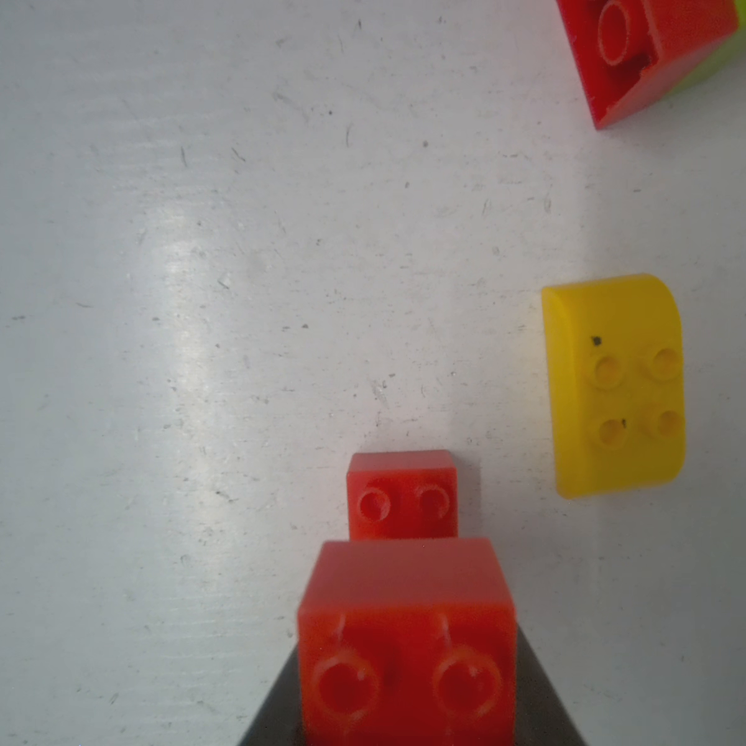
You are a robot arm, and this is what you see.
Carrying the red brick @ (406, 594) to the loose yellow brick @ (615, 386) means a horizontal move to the right in the frame.
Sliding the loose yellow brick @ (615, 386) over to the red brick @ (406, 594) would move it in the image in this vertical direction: down.
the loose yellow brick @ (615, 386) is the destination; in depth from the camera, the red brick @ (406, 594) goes farther
